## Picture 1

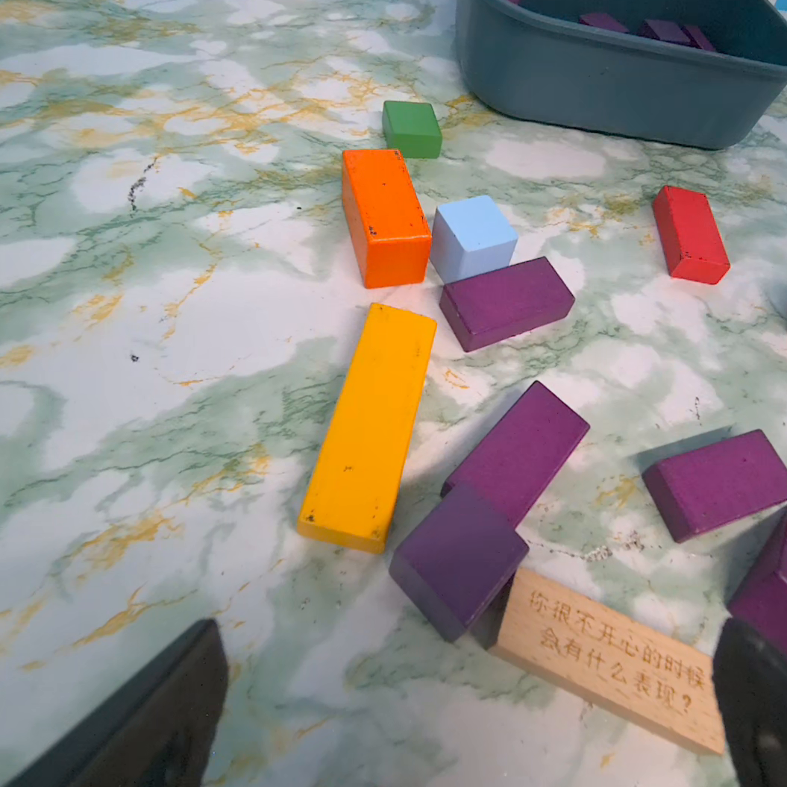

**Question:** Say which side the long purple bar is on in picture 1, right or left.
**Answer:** right

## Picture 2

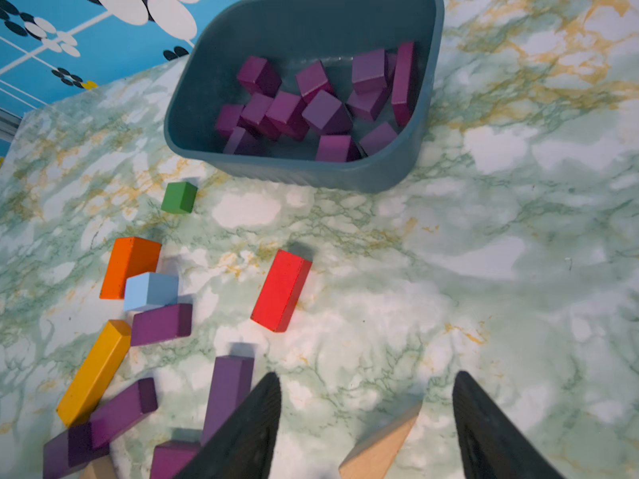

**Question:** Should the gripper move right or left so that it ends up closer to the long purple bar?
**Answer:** left

